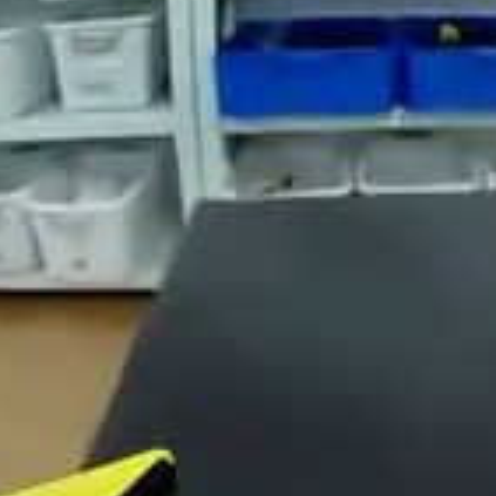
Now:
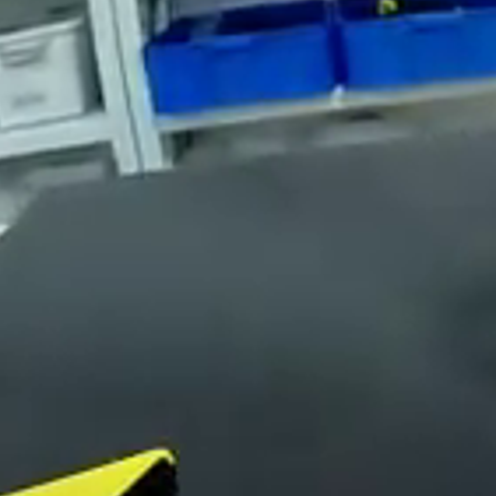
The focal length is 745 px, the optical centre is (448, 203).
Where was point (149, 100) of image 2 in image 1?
[216, 101]
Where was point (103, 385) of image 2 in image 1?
[338, 381]
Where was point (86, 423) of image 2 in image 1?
[335, 410]
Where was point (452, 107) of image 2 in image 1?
out of view
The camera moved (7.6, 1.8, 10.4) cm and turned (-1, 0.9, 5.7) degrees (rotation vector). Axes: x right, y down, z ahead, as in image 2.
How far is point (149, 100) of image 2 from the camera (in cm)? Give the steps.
Match in image 1: (216, 101)
Lens distortion: too large to triangulate
Depth by eye ≈ 156.4 cm
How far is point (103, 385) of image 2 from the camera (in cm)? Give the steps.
Match in image 1: (338, 381)
Lens distortion: too large to triangulate
Depth by eye ≈ 24.4 cm
